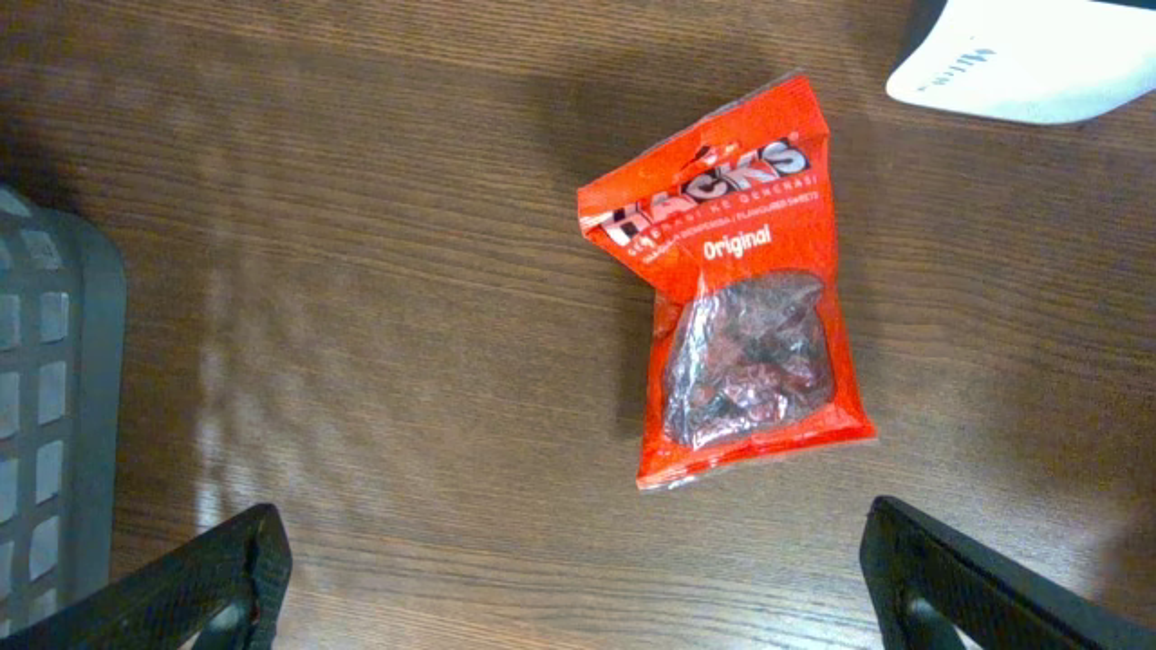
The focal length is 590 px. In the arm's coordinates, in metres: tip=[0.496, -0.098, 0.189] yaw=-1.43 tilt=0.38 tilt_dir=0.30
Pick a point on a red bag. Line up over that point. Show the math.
Red bag: pixel (708, 213)
Where the gripper would land: (601, 362)
Error right in the picture ≈ 0.041 m
Error up in the picture ≈ 0.066 m
Picture right, in the arm's axes = (cos(yaw), sin(yaw)) = (cos(-1.43), sin(-1.43)) = (0.140, -0.990)
Picture up, in the arm's axes = (-sin(yaw), cos(yaw)) = (0.990, 0.140)
Move = error right × picture right + error up × picture up = 0.041 × (0.140, -0.990) + 0.066 × (0.990, 0.140) = (0.071, -0.031) m
New position = tip + move = (0.496, -0.098) + (0.071, -0.031) = (0.567, -0.129) m
Length of the move = √(0.071² + (-0.031)²) = 0.077 m
Lined up before moving (within 0.02 m)? 0.077 ≥ 0.02, so no
